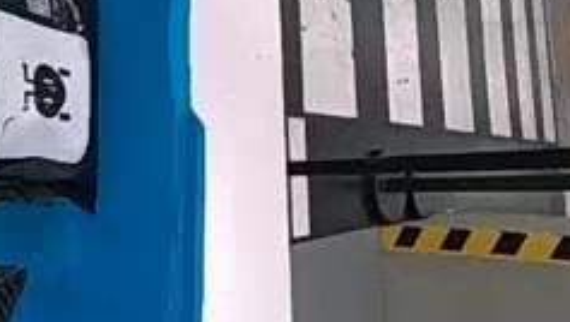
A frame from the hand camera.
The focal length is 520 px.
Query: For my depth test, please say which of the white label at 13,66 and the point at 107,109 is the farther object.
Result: point at 107,109
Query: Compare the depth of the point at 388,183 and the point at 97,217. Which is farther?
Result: point at 388,183
